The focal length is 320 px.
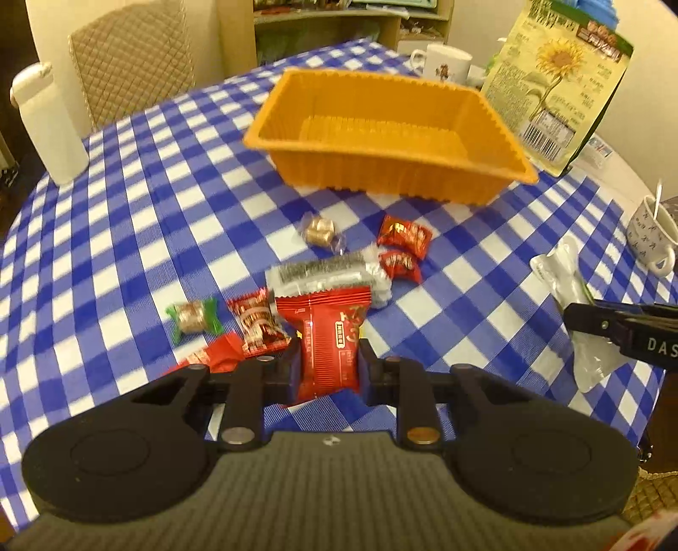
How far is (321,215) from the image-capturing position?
0.288 metres

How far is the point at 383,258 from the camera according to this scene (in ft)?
0.810

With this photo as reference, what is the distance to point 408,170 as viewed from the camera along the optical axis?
0.889ft

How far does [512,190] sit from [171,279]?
1.248ft

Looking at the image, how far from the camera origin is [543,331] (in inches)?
8.81

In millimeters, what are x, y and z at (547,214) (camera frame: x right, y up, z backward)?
(260, 64, -311)

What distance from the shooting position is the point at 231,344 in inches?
7.95

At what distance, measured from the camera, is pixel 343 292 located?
0.161 m

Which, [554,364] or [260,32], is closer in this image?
[554,364]

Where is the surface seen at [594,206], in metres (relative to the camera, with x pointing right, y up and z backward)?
(0.383, 0.089, -0.332)

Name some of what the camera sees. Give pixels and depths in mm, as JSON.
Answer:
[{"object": "empty orange tray", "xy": [465, 182], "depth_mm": 275}, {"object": "red packet", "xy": [329, 334], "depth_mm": 146}, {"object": "counter", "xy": [127, 220], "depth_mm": 284}]

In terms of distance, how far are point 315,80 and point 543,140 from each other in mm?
338

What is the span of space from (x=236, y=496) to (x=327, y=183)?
28.8 cm

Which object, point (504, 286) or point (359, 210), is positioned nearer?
point (504, 286)

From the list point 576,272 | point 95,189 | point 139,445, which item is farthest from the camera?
point 95,189

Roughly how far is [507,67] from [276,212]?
1.398 ft

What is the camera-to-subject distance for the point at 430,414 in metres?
0.068

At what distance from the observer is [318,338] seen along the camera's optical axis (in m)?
0.145
